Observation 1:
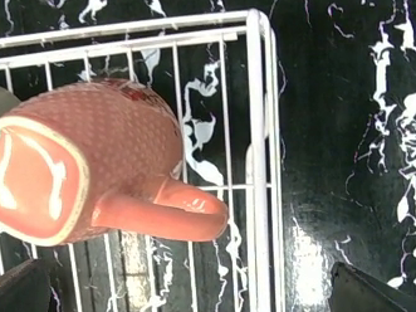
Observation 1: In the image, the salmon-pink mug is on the left.
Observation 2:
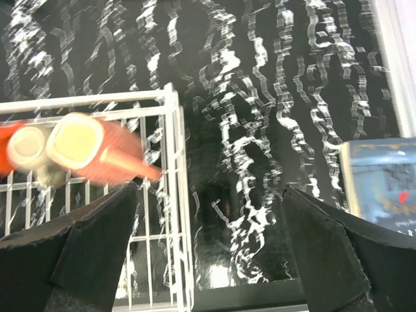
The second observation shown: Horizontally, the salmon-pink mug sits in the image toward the left.
